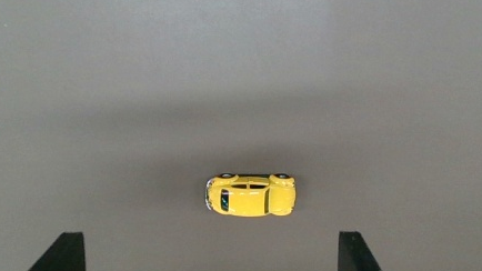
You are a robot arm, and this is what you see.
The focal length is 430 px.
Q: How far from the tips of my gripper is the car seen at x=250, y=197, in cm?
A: 34.3
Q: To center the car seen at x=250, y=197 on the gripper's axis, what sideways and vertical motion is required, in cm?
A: right by 2.2, down by 10.4
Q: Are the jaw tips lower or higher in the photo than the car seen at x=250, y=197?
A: lower
